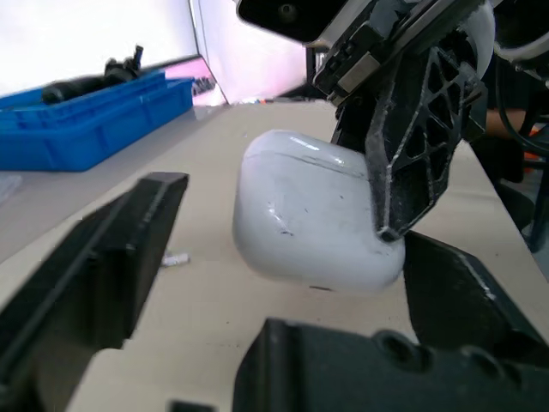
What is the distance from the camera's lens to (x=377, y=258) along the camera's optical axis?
0.086 m

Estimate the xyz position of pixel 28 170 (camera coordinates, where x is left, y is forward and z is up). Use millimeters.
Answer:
(330, 451, 48)

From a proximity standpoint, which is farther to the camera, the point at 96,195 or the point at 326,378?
the point at 96,195

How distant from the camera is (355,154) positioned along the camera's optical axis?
0.098 m

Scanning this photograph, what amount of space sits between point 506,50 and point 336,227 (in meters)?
0.175

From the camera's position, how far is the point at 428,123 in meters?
0.096

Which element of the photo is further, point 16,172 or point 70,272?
point 16,172

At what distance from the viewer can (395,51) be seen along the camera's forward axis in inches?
4.35

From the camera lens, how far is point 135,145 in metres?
0.523

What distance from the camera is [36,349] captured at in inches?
1.93

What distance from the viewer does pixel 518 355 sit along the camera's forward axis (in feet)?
0.218

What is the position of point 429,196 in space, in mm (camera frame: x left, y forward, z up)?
(-42, 91, 2)

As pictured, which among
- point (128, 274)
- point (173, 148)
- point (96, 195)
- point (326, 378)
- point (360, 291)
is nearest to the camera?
point (326, 378)

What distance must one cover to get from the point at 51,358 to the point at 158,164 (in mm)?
419

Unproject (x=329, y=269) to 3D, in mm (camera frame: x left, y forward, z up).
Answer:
(-14, 84, -16)

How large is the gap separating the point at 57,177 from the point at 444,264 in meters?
0.483

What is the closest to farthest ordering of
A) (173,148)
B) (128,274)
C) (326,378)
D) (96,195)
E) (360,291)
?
(326,378) < (128,274) < (360,291) < (96,195) < (173,148)

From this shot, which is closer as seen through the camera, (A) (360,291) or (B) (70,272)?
(B) (70,272)

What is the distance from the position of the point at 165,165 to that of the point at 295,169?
0.384 m

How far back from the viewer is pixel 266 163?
0.091 metres

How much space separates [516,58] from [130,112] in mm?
492

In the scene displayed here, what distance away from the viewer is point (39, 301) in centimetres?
5.4

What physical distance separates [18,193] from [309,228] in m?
0.441
